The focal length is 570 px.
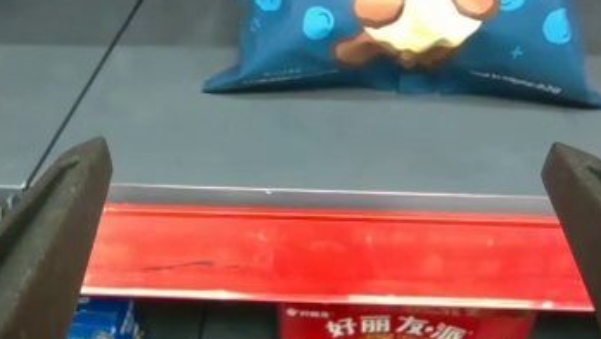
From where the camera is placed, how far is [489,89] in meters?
0.308

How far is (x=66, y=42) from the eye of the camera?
358mm

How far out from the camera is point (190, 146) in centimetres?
26.9

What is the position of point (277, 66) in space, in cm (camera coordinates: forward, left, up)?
(29.5, 1.3, 5.3)

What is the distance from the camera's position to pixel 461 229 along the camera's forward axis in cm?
24.3

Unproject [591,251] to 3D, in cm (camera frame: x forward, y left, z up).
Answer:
(10.7, -5.4, -1.5)

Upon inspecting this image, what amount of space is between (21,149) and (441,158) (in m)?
0.199

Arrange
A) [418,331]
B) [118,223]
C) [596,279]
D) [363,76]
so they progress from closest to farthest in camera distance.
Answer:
[596,279]
[118,223]
[363,76]
[418,331]

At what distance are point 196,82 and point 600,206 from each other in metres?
0.250

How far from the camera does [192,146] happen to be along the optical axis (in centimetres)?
26.9

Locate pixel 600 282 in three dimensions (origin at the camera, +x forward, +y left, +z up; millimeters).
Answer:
(104, -55, -21)

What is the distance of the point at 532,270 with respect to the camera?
24.8 centimetres

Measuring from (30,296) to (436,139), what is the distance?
0.743 feet

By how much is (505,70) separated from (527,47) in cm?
1.6

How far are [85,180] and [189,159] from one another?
152 millimetres

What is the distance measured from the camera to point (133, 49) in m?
0.352

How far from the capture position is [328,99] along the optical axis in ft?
1.005

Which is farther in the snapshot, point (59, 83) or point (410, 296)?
point (59, 83)

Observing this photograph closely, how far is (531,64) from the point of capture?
0.945ft

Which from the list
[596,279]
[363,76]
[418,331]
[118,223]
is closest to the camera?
[596,279]

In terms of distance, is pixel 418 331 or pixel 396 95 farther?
pixel 418 331

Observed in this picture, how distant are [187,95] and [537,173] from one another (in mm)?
181

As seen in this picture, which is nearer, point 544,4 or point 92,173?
point 92,173
